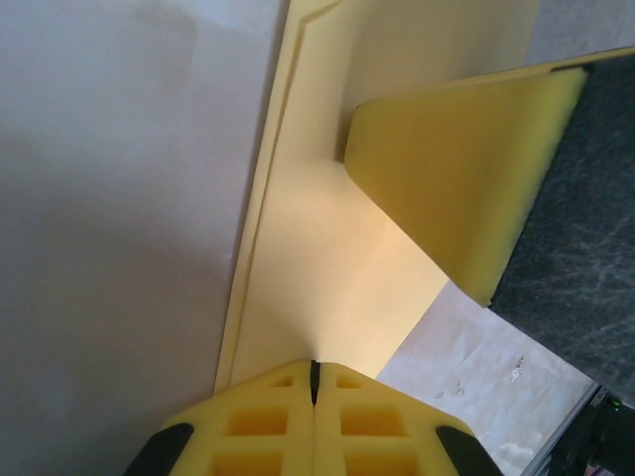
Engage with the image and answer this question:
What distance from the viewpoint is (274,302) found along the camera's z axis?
0.083 meters

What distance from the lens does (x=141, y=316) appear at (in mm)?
65

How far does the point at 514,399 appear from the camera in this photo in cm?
20.9

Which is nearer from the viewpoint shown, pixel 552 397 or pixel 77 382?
pixel 77 382

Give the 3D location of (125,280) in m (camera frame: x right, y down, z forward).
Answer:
(-0.029, 0.006, 0.062)

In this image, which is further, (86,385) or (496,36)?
(496,36)

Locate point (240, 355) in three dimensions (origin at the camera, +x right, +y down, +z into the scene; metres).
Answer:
(-0.014, 0.024, 0.080)

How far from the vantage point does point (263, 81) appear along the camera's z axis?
69mm

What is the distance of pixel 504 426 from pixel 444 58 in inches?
7.83

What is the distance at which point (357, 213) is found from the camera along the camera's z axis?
0.303ft

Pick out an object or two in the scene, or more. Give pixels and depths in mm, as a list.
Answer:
- sheet [317, 248]: 87 mm

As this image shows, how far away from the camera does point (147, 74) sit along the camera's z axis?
0.186 feet

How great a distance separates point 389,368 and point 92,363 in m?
0.085

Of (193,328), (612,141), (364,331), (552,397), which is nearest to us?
(612,141)

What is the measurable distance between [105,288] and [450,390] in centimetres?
13.7

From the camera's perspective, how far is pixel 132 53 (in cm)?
5.5

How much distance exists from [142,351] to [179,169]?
0.032 metres

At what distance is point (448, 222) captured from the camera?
0.205ft
